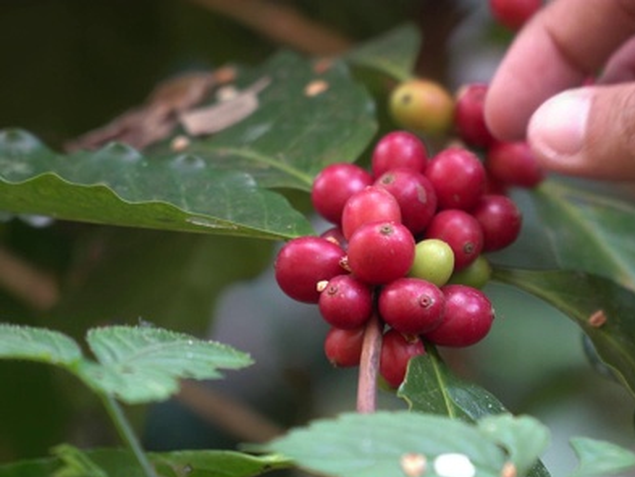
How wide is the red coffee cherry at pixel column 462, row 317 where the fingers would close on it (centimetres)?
1.5 cm
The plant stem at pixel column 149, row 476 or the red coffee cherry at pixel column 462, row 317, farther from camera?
the red coffee cherry
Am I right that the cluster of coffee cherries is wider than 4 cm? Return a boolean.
true
